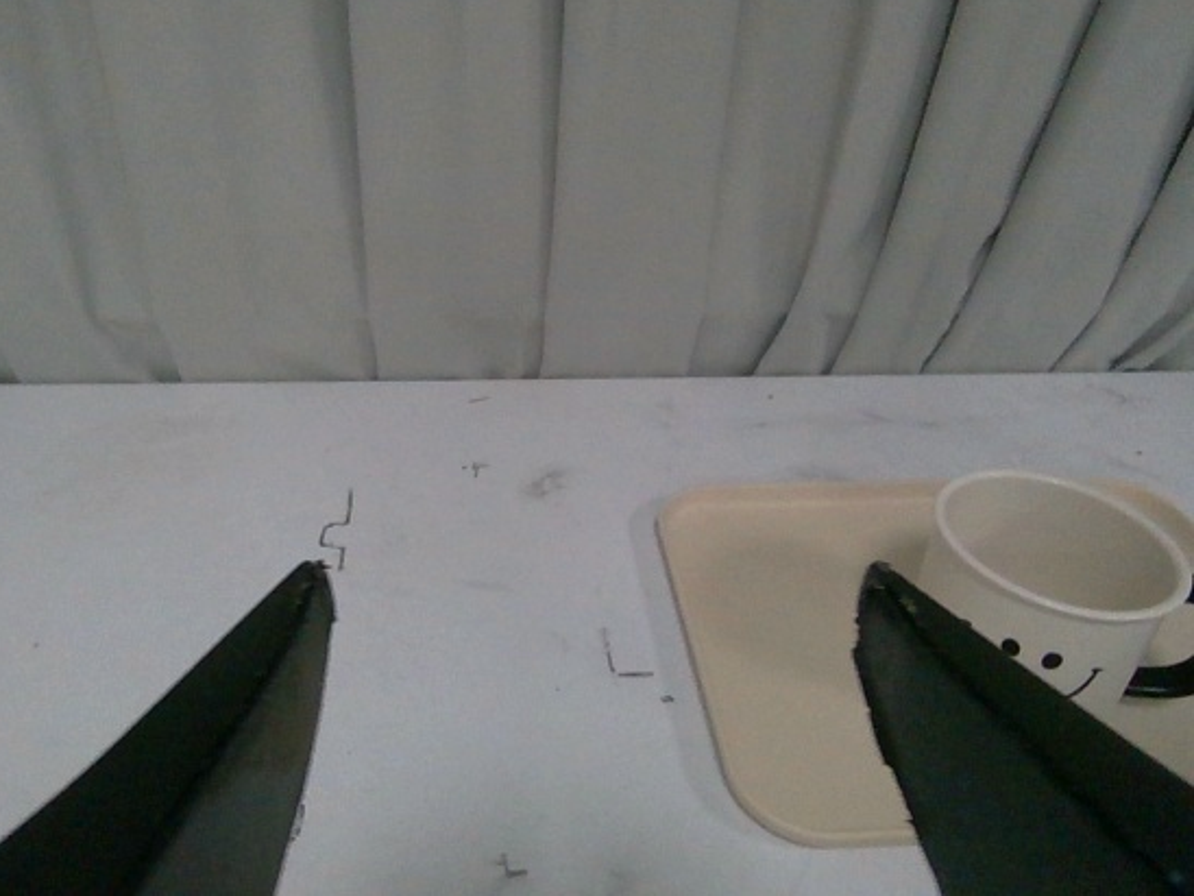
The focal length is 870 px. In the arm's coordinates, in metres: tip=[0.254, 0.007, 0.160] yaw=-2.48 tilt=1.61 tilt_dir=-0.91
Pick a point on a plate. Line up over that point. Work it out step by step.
Plate: at (770, 602)
Going straight down, the gripper lands: below the image
Error right in the image ≈ 0.140 m
Error up in the image ≈ 0.261 m
Image right, in the arm's axes = (cos(yaw), sin(yaw)) = (cos(-2.48), sin(-2.48)) = (-0.789, -0.614)
Image up, in the arm's axes = (-sin(yaw), cos(yaw)) = (0.614, -0.789)
Move = error right * image right + error up * image up = 0.140 * (-0.789, -0.614) + 0.261 * (0.614, -0.789) = (0.050, -0.292) m
Target = tip + move = (0.254, 0.007) + (0.050, -0.292) = (0.304, -0.285) m
Length of the move = sqrt(0.050^2 + (-0.292)^2) = 0.296 m
Already lined up (within 0.02 m)? 0.296 >= 0.02, so no
